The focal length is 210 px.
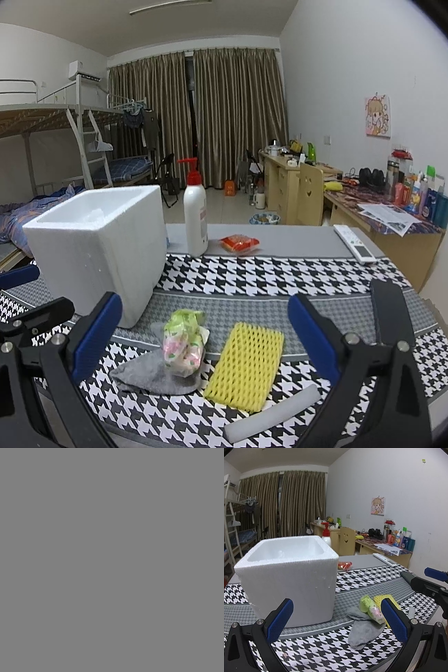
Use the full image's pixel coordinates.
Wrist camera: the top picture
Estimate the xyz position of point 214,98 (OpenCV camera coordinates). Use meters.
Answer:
(-0.127, -2.252, 3.319)

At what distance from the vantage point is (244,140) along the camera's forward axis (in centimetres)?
362.3

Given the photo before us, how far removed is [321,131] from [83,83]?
3804 millimetres

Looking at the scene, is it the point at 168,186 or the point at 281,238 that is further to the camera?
the point at 168,186

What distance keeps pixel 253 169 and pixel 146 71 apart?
110.88 inches

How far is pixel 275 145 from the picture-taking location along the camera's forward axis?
3.15m

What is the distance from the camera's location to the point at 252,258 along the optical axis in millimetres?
430

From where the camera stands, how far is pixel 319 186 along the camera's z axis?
1.02m

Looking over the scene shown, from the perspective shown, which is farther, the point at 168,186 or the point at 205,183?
the point at 205,183

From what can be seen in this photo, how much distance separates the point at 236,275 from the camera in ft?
1.25

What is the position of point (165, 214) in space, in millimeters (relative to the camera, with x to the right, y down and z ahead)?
(-775, -126, 2761)

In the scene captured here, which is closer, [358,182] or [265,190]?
[358,182]

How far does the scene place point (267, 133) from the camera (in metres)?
3.56

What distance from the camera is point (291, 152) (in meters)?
2.77

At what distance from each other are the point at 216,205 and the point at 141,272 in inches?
110.15

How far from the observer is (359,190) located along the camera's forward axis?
1.03 m

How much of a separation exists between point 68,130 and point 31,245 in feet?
11.09
